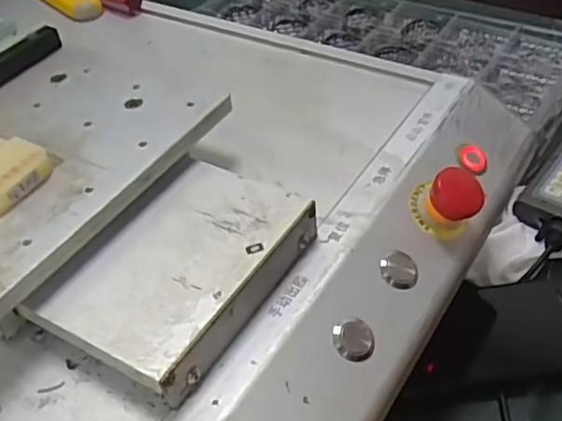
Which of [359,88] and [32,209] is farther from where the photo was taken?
[359,88]

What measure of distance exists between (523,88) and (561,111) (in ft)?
0.182

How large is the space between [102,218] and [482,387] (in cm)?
26.9

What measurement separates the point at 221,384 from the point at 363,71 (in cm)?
25.2

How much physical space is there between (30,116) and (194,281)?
0.149 meters

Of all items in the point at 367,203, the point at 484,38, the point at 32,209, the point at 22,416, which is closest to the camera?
the point at 22,416

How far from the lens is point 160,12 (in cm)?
52.4

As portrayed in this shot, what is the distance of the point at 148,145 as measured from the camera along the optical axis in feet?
1.056

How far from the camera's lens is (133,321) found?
0.262 meters

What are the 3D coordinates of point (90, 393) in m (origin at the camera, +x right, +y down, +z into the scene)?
(-0.082, 0.079, 0.263)

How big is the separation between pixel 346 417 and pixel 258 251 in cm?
8.4

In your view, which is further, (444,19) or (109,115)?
(444,19)

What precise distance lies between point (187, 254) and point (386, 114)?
0.174m

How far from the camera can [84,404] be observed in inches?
10.22

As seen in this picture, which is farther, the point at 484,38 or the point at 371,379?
the point at 484,38

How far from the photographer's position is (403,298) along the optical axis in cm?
31.0

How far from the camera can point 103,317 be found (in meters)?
0.266

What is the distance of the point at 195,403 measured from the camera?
0.254 meters

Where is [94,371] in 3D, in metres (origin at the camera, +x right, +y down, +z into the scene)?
(-0.083, 0.072, 0.271)

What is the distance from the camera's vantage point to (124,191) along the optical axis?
29.6 centimetres

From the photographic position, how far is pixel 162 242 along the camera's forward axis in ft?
0.969

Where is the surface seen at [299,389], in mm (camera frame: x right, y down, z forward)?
(8, 79, 266)

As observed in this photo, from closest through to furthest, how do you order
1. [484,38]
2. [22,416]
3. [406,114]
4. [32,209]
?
[22,416], [32,209], [406,114], [484,38]
